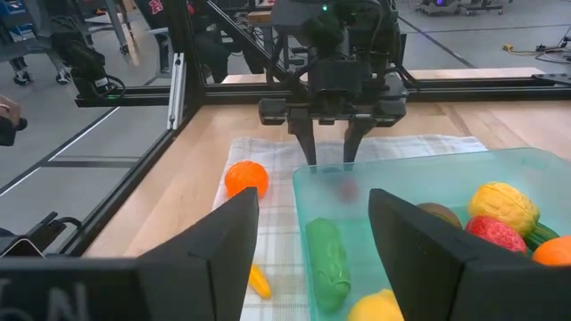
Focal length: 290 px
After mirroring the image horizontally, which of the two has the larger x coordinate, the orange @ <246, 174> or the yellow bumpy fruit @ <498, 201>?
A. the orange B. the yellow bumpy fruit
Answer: A
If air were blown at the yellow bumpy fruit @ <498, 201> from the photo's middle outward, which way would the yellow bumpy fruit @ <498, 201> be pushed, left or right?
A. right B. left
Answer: A
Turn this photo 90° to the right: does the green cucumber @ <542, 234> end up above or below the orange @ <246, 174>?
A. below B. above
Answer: A
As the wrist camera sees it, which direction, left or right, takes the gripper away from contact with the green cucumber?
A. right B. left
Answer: B
